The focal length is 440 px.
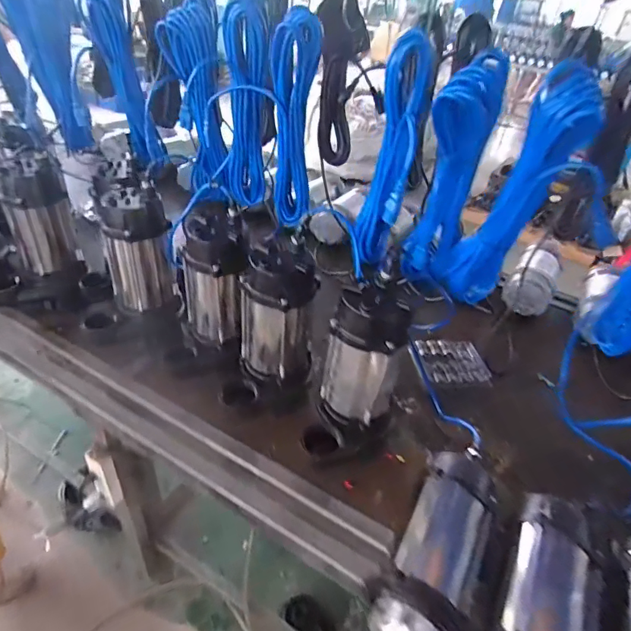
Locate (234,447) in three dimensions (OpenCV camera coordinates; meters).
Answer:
(-0.152, 0.249, 0.826)

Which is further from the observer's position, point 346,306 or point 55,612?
point 55,612

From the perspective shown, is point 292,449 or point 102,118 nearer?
point 292,449

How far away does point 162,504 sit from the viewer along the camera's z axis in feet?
4.17

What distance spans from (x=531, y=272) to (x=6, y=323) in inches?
53.47

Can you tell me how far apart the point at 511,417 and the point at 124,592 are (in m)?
1.23

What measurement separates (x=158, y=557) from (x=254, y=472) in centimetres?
81.5

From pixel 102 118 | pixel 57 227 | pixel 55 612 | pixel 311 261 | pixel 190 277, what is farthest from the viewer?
pixel 102 118

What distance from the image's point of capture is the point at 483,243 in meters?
0.71

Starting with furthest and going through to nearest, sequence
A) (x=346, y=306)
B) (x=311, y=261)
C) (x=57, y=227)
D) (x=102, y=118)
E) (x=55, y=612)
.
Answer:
(x=102, y=118)
(x=55, y=612)
(x=57, y=227)
(x=311, y=261)
(x=346, y=306)

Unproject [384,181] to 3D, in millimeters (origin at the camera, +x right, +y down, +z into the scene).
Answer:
(114, -220, 719)

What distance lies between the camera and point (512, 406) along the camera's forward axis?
1025 millimetres

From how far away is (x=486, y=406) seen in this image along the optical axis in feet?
3.25

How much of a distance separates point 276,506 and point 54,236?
79.2cm

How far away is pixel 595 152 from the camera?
0.90m

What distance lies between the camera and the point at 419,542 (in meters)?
0.68

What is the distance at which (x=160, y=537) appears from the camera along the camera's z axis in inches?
50.56

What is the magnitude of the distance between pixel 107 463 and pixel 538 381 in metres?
1.03

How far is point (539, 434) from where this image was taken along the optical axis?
3.282 ft

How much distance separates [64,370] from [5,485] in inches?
30.84

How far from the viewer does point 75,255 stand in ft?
3.54

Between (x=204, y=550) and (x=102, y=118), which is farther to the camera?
(x=102, y=118)

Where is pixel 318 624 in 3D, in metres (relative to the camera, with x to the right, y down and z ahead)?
(0.010, 0.910, 1.292)
